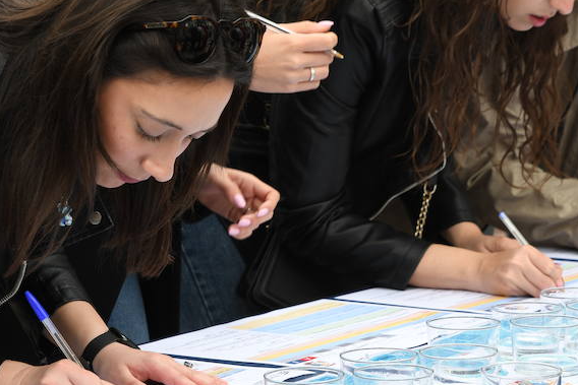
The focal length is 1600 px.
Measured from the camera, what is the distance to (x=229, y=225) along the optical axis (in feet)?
10.8

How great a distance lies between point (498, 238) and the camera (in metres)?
3.44

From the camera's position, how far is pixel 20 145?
228cm

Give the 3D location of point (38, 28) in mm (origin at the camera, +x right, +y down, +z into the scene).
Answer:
(-368, -241, 2337)

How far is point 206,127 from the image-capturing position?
2.29m

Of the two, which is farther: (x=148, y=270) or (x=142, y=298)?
(x=142, y=298)

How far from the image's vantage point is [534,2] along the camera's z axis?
3.22 m

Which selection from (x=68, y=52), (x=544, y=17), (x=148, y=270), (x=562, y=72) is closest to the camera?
(x=68, y=52)

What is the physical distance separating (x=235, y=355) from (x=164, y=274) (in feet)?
3.04

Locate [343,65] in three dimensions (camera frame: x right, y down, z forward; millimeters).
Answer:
(109, -257, 3255)

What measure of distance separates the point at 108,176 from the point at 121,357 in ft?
0.87

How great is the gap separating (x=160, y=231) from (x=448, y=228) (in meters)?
1.10

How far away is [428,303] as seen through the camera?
3017 millimetres

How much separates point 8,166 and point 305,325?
69cm

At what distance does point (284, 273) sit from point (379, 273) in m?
0.31

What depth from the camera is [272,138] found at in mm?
3348

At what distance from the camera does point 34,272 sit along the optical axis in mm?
2575

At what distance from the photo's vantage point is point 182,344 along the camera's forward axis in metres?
2.63

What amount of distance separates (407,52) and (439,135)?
7.2 inches

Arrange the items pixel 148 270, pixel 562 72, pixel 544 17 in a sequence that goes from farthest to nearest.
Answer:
1. pixel 562 72
2. pixel 544 17
3. pixel 148 270

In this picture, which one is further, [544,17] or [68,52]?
[544,17]

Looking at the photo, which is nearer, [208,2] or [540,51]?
[208,2]

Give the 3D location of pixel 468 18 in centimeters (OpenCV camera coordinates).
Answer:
(36, -35, 322)
